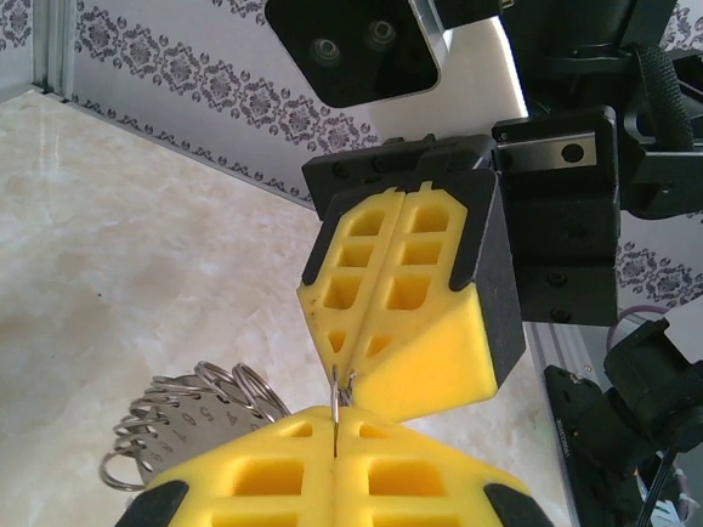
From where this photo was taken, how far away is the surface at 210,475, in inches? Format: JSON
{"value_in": 2.6}
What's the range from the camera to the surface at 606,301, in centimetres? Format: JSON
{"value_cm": 15.3}
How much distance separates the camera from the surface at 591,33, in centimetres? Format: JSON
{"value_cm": 18.5}
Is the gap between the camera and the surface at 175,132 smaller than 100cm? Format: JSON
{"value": true}
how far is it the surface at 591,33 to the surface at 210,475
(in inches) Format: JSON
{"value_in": 7.9}
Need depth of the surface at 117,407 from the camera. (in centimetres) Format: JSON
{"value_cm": 33.2}
